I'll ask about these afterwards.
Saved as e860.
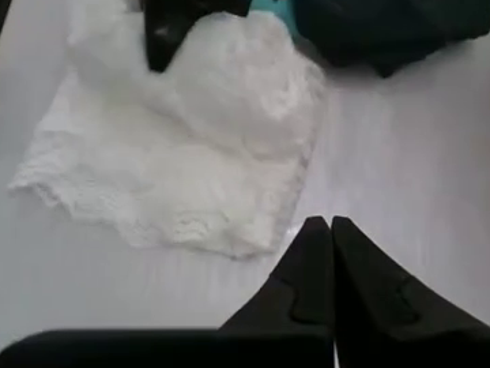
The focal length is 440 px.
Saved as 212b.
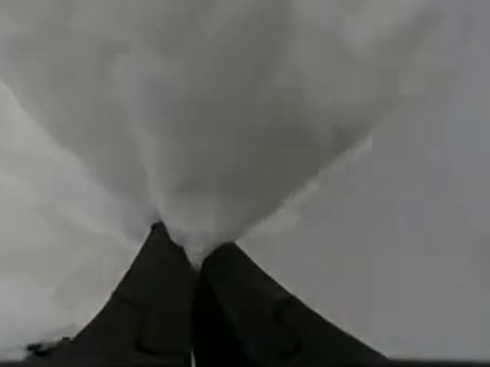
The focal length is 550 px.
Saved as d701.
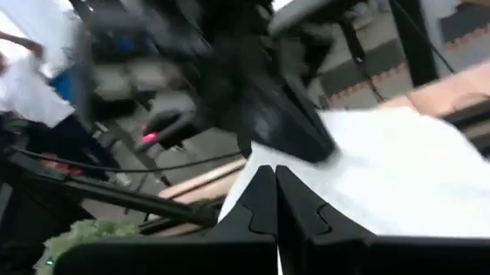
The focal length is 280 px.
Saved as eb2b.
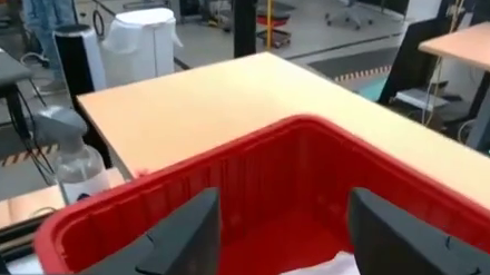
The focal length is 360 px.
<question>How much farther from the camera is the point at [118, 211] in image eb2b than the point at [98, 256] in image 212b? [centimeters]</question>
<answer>26.2</answer>
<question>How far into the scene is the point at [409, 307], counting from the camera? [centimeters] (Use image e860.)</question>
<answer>6.2</answer>
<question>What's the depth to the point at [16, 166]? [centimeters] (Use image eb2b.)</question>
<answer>217.2</answer>
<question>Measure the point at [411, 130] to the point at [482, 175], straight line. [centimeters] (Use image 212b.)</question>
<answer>2.5</answer>
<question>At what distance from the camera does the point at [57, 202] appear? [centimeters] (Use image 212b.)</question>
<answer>17.3</answer>
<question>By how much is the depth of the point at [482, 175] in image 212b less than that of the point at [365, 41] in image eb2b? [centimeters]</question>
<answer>353.9</answer>
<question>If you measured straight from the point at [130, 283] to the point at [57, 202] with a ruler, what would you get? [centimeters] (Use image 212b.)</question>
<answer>10.8</answer>
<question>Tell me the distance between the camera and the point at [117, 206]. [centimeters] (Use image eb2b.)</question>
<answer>43.6</answer>
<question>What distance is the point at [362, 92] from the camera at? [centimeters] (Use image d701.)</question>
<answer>192.6</answer>
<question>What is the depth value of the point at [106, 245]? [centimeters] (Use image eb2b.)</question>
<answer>44.4</answer>
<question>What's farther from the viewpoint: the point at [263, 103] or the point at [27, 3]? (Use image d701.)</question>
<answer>point at [27, 3]</answer>
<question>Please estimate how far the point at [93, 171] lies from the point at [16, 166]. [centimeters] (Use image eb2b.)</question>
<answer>199.7</answer>
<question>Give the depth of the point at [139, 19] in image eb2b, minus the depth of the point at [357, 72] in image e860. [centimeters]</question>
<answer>212.5</answer>
